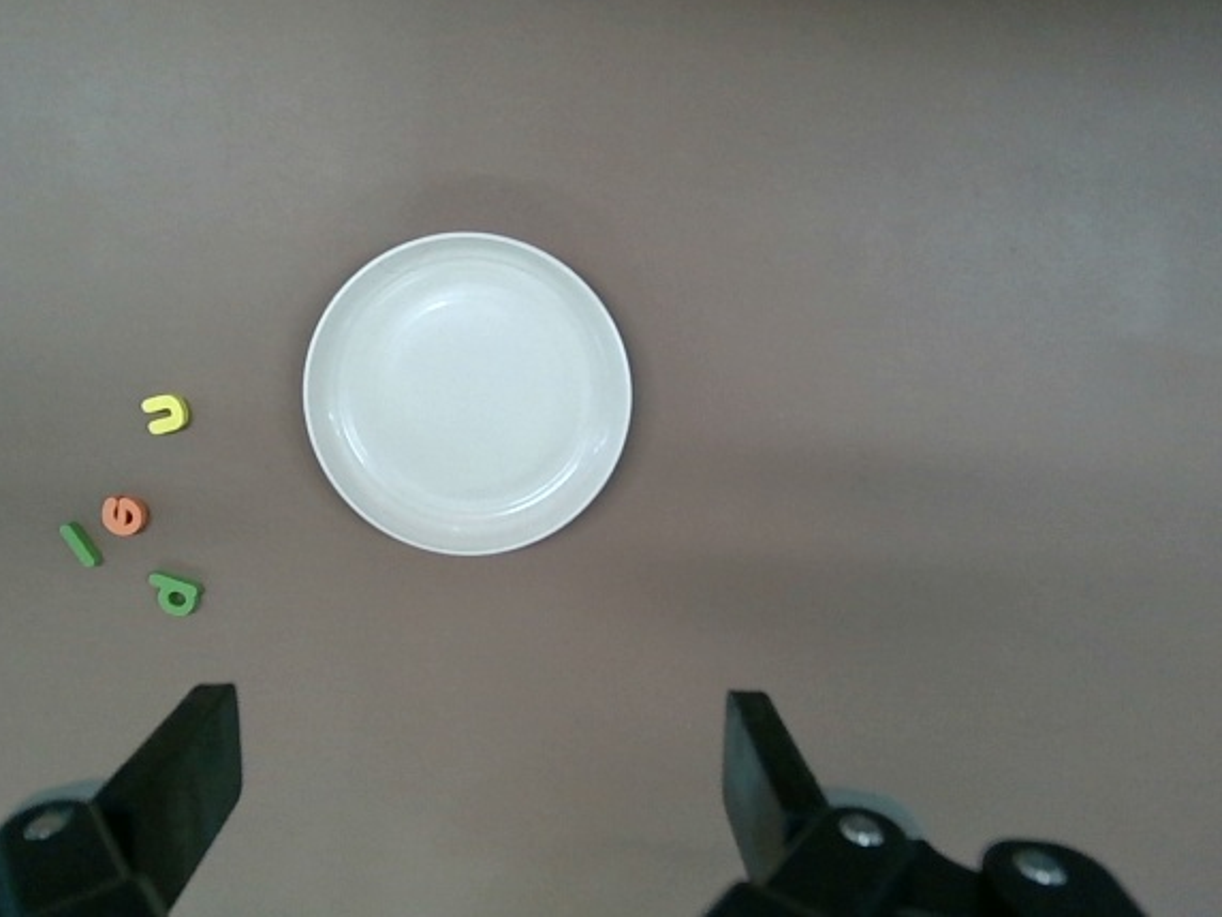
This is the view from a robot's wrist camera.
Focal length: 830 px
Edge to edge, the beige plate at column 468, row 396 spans 20.1 centimetres.
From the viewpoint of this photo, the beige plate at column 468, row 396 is 52.2 centimetres away.
